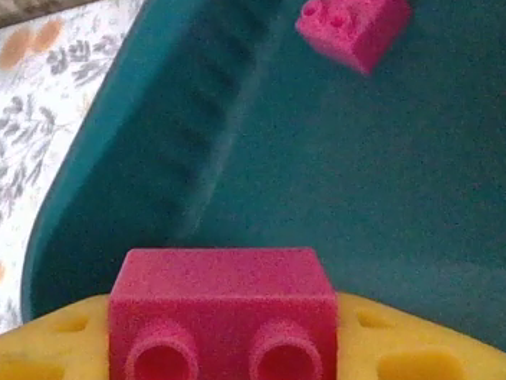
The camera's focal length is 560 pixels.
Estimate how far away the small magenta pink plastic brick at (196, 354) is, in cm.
7.1
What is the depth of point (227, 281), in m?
0.078
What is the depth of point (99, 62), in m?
0.354
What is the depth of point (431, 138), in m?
0.198
